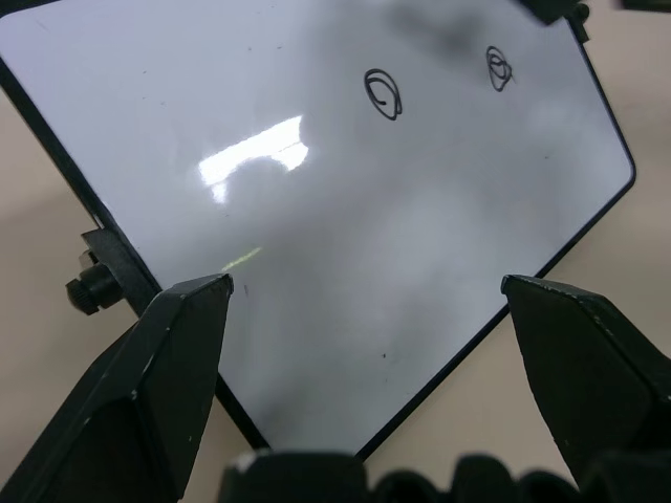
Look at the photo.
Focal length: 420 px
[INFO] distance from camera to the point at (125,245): 12cm.
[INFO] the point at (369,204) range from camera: 15cm.
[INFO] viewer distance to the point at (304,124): 15cm.
